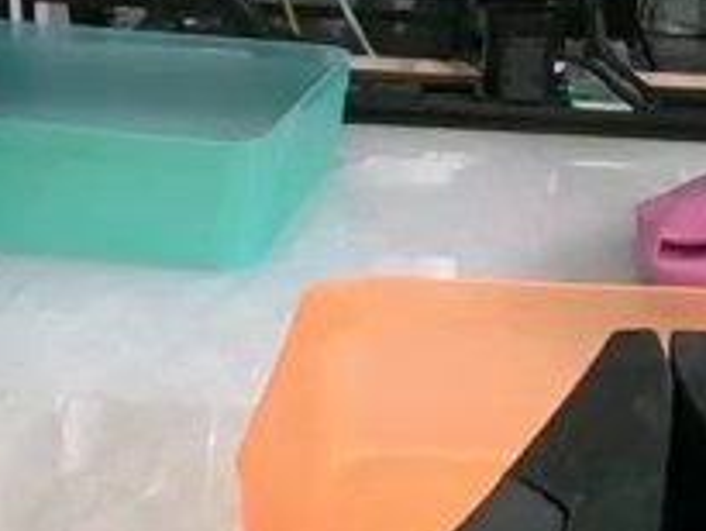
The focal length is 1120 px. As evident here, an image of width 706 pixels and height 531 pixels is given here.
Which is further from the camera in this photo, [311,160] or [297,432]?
[311,160]

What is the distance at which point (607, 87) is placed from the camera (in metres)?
0.774

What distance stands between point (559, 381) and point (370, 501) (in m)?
0.075

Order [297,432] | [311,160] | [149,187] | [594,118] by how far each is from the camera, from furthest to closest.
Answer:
[594,118]
[311,160]
[149,187]
[297,432]

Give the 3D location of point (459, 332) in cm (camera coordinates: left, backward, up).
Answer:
(-3.8, -38.5, -2.3)

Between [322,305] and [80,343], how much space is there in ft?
0.497

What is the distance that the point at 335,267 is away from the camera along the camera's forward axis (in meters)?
0.557

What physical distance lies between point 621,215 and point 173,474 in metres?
0.309

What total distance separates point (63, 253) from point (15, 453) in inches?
6.42

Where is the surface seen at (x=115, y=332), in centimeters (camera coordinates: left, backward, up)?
(9.6, -50.1, -2.7)

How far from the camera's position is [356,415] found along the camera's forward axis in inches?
15.41

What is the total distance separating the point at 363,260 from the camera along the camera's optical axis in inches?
22.22

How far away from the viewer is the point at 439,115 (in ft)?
2.473

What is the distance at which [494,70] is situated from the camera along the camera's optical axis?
749 millimetres

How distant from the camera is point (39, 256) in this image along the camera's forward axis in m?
0.572

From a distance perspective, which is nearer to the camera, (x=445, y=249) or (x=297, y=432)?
(x=297, y=432)

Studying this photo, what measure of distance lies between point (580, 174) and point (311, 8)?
0.529 meters

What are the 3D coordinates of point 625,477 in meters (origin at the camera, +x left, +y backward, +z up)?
(-0.018, -0.073, -0.014)

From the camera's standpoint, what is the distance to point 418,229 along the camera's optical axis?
1.971 feet

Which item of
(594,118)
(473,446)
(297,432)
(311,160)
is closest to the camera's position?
(297,432)

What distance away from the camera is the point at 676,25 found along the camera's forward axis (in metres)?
1.099
